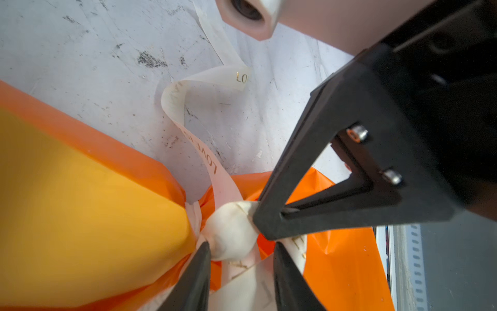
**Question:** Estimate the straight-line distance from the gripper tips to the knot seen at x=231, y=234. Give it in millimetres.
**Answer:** 13 millimetres

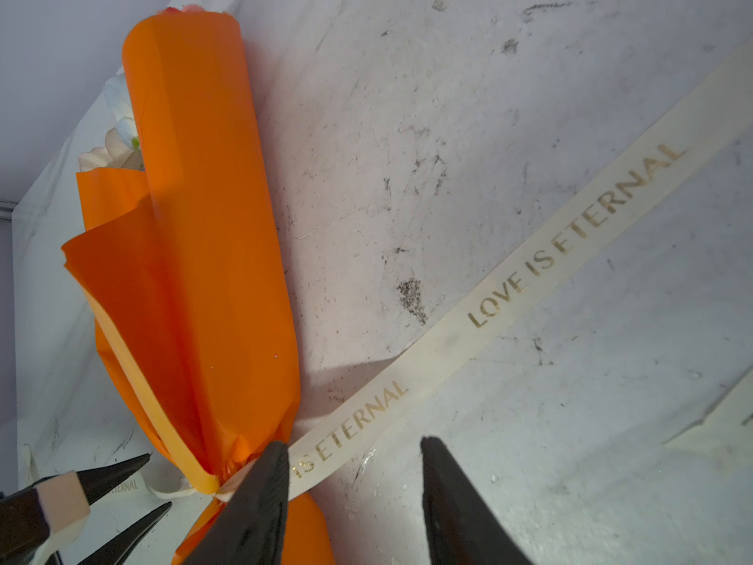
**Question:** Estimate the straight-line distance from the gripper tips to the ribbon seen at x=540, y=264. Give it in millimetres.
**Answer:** 131 millimetres

